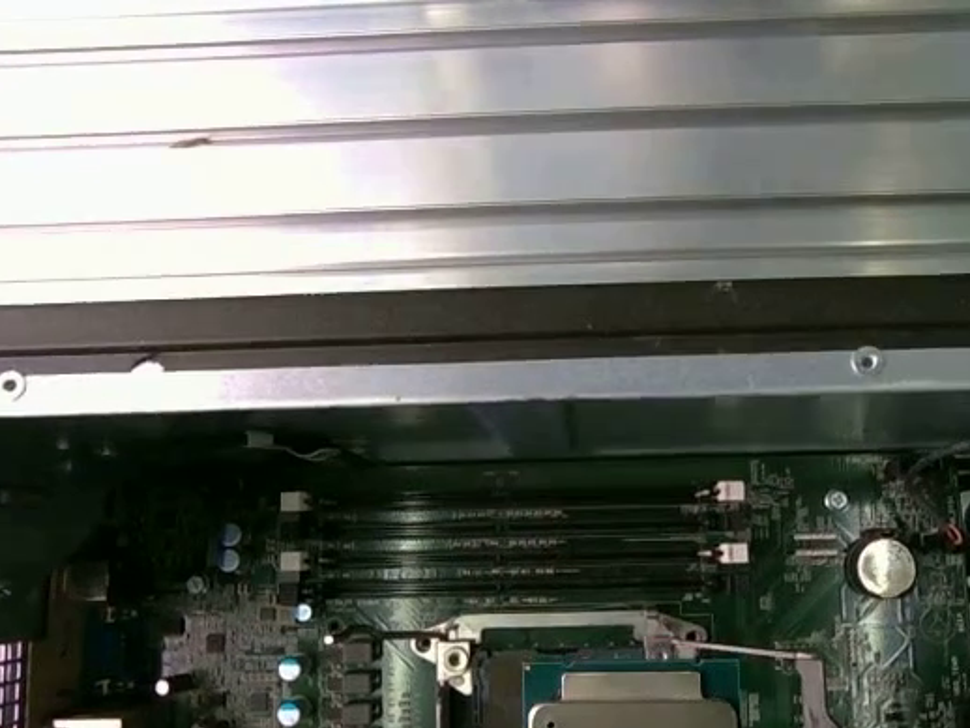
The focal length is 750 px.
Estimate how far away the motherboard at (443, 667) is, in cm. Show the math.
Real span ≈ 30.1 cm
Opposite edges: (107, 685), (969, 639)
Apparent span = √((969 - 107)² + (685 - 639)²) = 863 px
Depth = focal length × real span / apparent span = 750 × 30.1 / 863 = 26.2 cm
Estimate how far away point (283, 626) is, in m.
0.262
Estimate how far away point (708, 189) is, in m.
0.299
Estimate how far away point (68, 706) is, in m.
0.243
